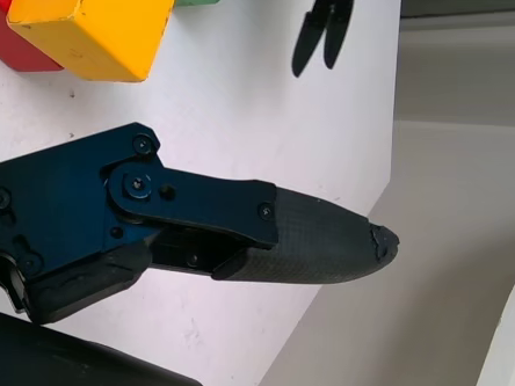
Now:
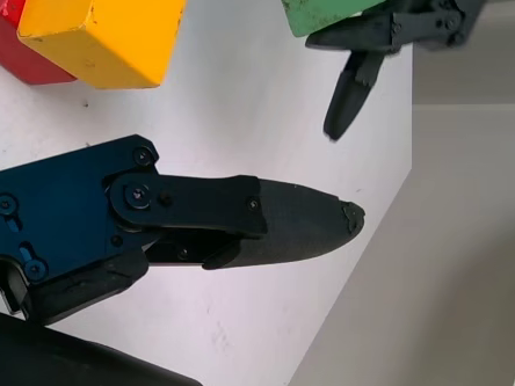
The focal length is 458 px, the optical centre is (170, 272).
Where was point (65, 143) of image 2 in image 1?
[50, 131]
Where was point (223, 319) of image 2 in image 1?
[198, 315]
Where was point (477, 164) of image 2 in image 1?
[454, 179]
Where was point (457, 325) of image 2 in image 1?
[426, 334]
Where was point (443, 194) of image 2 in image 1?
[421, 207]
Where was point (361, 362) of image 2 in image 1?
[332, 366]
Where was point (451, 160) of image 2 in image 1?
[430, 174]
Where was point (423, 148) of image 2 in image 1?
[405, 161]
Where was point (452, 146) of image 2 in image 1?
[432, 161]
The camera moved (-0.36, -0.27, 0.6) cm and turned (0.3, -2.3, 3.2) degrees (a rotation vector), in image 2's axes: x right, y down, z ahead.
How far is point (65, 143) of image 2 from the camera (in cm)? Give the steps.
Same point in image 1: (50, 131)
Lens distortion: small
Corrected for the turn = (50, 131) rotated by (-0.3, 2.3, -3.2) degrees = (62, 141)
Shift in x = 62 − 65 = -3 px, too small to triangulate
Estimated depth ≈ 28.9 cm
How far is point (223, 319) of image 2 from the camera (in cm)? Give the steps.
Same point in image 1: (198, 315)
Lens distortion: small
Corrected for the turn = (198, 315) rotated by (-0.3, 2.3, -3.2) degrees = (219, 315)
Shift in x = 219 − 223 = -4 px, too small to triangulate
Estimated depth ≈ 49.5 cm
